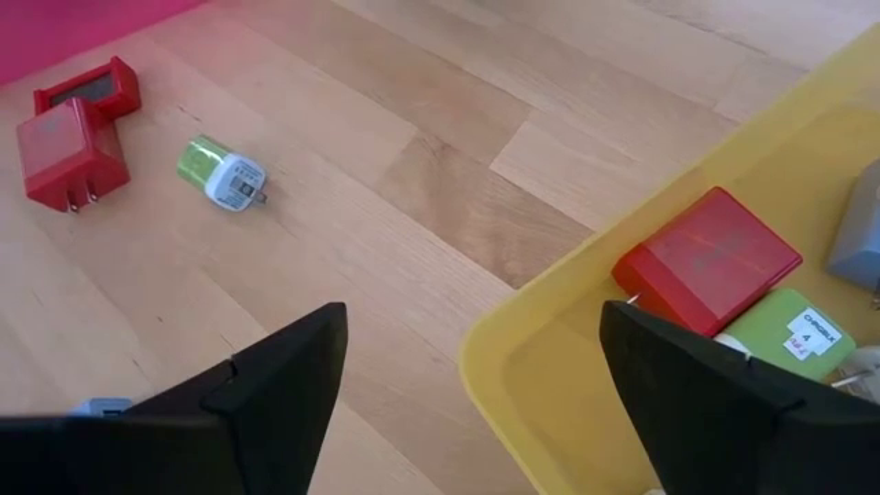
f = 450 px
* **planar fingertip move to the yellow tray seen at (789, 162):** right: 163 mm, up: 18 mm
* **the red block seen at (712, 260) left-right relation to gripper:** right
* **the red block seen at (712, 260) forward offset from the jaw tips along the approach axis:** 73 mm
